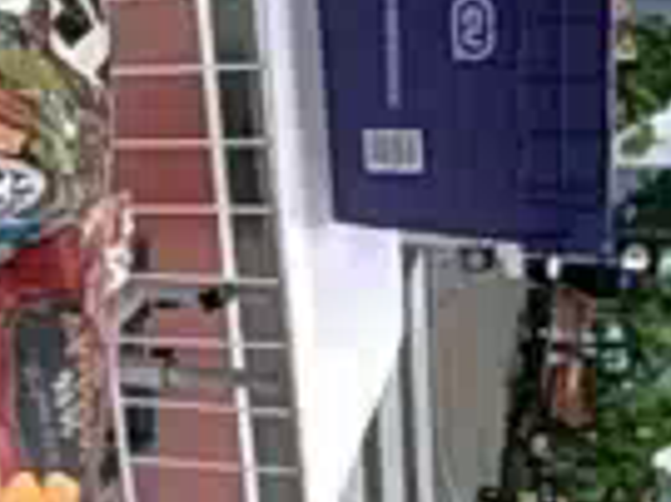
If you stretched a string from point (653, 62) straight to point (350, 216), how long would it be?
Straight line: 28.3ft.
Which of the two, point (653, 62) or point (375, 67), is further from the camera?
The more distant is point (653, 62).
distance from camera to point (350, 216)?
4.4ft from the camera.
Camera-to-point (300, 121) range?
The depth is 3.9ft.
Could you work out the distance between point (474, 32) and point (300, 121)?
That's roughly 0.7ft.
